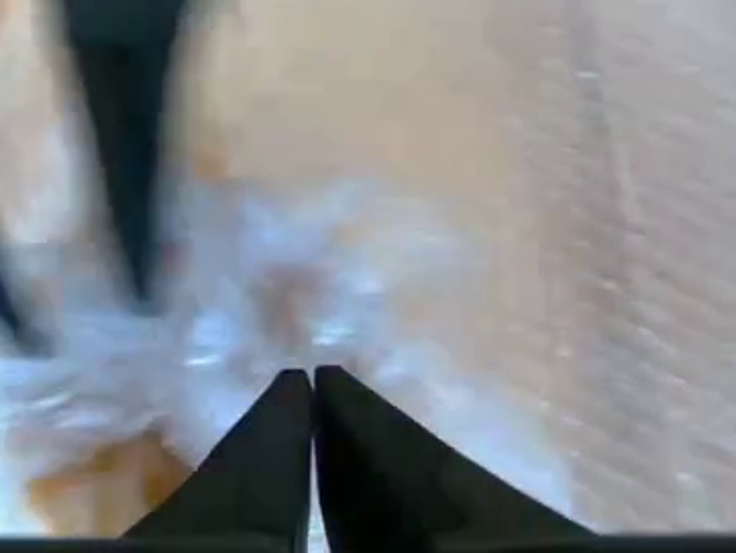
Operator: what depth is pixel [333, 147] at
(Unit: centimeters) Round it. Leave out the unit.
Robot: 25
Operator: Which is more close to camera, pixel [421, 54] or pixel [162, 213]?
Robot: pixel [162, 213]
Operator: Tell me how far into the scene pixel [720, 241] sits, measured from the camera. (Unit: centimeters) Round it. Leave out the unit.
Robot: 27
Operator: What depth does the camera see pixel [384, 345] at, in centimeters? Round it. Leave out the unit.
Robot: 25
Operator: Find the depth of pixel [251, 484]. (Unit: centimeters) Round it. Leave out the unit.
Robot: 6
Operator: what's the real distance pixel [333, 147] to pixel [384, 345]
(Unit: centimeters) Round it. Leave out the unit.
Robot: 8
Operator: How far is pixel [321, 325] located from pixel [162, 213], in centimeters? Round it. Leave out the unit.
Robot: 13
